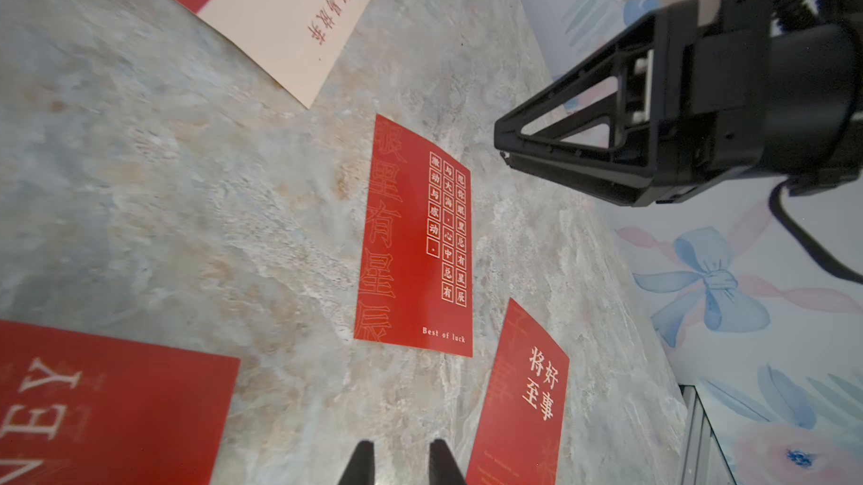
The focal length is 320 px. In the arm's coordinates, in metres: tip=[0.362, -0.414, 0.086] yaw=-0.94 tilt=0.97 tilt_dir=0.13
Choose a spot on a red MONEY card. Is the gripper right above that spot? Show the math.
Red MONEY card: pixel (414, 304)
Spot straight below the gripper: (319, 429)
Error right in the picture ≈ 0.055 m
Error up in the picture ≈ 0.063 m
Picture right, in the arm's axes = (cos(yaw), sin(yaw)) = (cos(-0.94), sin(-0.94)) = (0.590, -0.808)
Picture up, in the arm's axes = (-sin(yaw), cos(yaw)) = (0.808, 0.590)
Move = error right * picture right + error up * picture up = 0.055 * (0.590, -0.808) + 0.063 * (0.808, 0.590) = (0.083, -0.007) m
Target = tip + move = (0.362, -0.414) + (0.083, -0.007) = (0.445, -0.421) m
Distance to move = sqrt(0.083^2 + (-0.007)^2) = 0.083 m
Lined up (within 0.02 m)? 0.083 >= 0.02, so no
